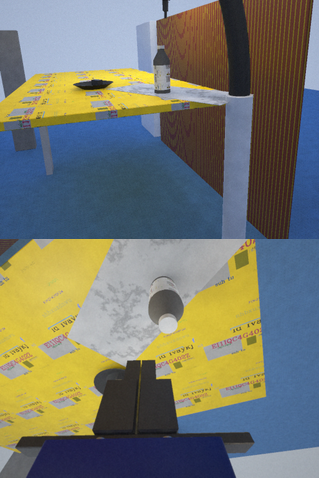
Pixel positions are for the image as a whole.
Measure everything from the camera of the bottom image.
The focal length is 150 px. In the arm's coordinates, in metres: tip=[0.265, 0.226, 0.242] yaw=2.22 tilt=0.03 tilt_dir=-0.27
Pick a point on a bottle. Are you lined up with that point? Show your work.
Bottle: at (165, 304)
Where the gripper would land: (149, 282)
Gap right in the image ≈ 0.030 m
Gap up in the image ≈ 0.002 m
Image right, in the arm's axes = (cos(yaw), sin(yaw)) = (cos(2.22), sin(2.22)) = (-0.605, 0.797)
Image up, in the arm's axes = (-sin(yaw), cos(yaw)) = (-0.797, -0.605)
Move = gap right × image right + gap up × image up = 0.030 × (-0.605, 0.797) + 0.002 × (-0.797, -0.605) = (-0.020, 0.023) m
Target = tip + move = (0.265, 0.226) + (-0.020, 0.023) = (0.245, 0.249) m
Length of the move = √((-0.020)² + 0.023²) = 0.030 m
Lined up (within 0.02 m)? 0.030 ≥ 0.02, so no
